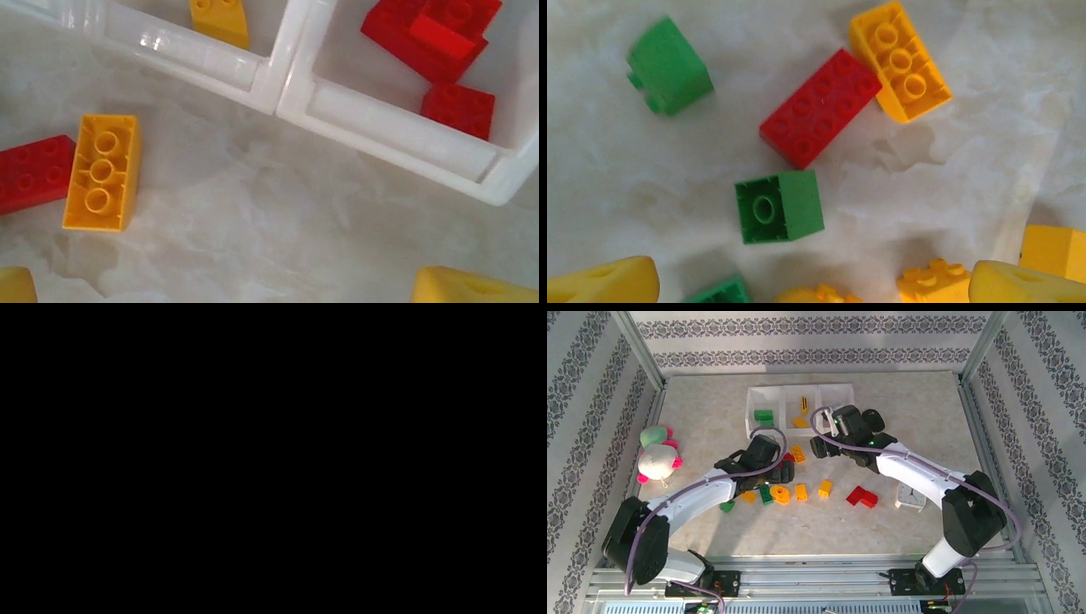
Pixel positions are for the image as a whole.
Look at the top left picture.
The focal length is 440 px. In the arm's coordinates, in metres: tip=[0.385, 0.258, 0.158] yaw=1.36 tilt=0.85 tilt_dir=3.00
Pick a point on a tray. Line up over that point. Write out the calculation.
Tray: pixel (293, 93)
Going straight down, the gripper lands at: (246, 300)
Gap right in the picture ≈ 0.029 m
Gap up in the picture ≈ 0.096 m
Picture right, in the arm's axes = (cos(yaw), sin(yaw)) = (cos(1.36), sin(1.36)) = (0.209, 0.978)
Picture up, in the arm's axes = (-sin(yaw), cos(yaw)) = (-0.978, 0.209)
Move = gap right · picture right + gap up · picture up = 0.029 · (0.209, 0.978) + 0.096 · (-0.978, 0.209) = (-0.088, 0.048) m
Goal = tip + move = (0.385, 0.258) + (-0.088, 0.048) = (0.297, 0.306) m
Distance to move = √((-0.088)² + 0.048²) = 0.100 m
Lined up to begin with (within 0.02 m)? 0.100 ≥ 0.02, so no
